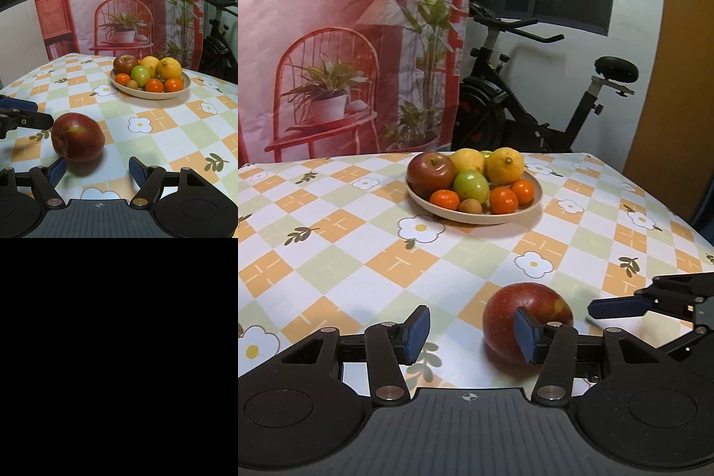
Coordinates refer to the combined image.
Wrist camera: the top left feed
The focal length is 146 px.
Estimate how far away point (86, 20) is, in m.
0.734
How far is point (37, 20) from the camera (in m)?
0.888
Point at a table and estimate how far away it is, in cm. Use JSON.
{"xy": [192, 129], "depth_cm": 20.2}
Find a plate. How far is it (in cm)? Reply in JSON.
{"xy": [151, 94], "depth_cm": 24.8}
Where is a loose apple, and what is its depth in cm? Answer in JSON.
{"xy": [78, 137], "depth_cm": 15.4}
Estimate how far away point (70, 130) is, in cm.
15.5
